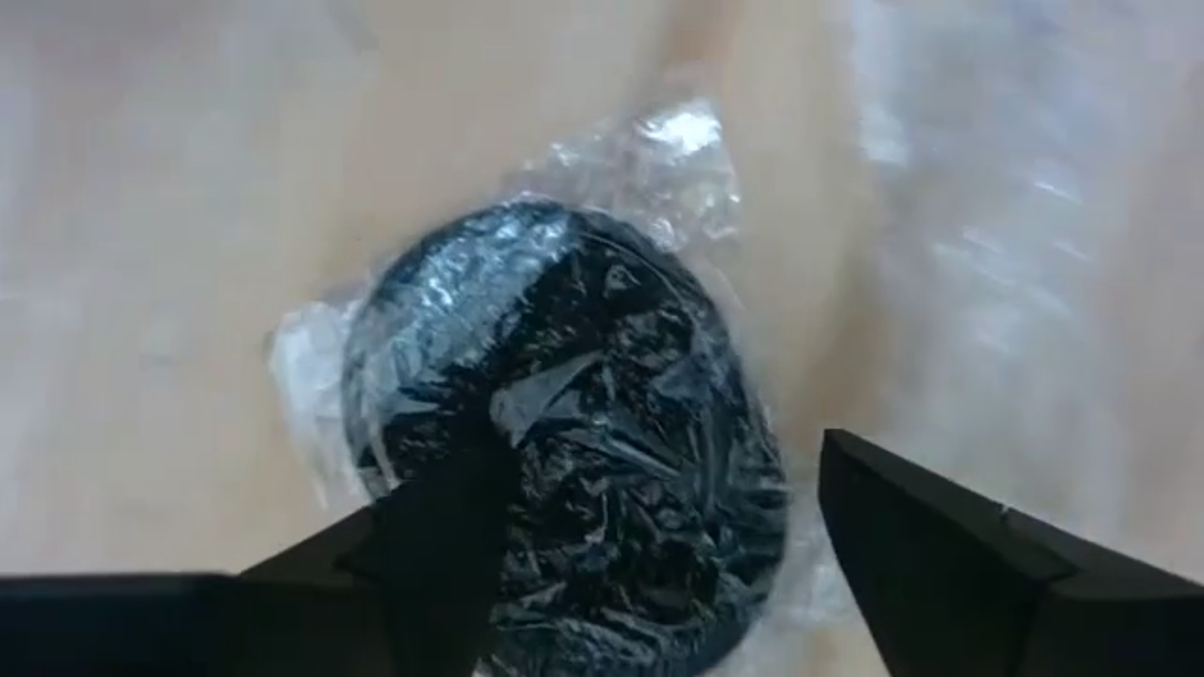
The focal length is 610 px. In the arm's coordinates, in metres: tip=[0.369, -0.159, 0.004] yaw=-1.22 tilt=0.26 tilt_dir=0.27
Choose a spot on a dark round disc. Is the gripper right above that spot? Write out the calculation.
Dark round disc: pixel (563, 433)
Spot straight below the gripper: (663, 451)
Gap right in the picture ≈ -0.018 m
Gap up in the picture ≈ 0.004 m
Picture right, in the arm's axes = (cos(yaw), sin(yaw)) = (cos(-1.22), sin(-1.22)) = (0.344, -0.939)
Picture up, in the arm's axes = (-sin(yaw), cos(yaw)) = (0.939, 0.344)
Move = gap right × picture right + gap up × picture up = -0.018 × (0.344, -0.939) + 0.004 × (0.939, 0.344) = (-0.002, 0.018) m
New position = tip + move = (0.369, -0.159) + (-0.002, 0.018) = (0.367, -0.141) m
Length of the move = √((-0.002)² + 0.018²) = 0.018 m
Lined up (within 0.02 m)? 0.018 < 0.02, so yes
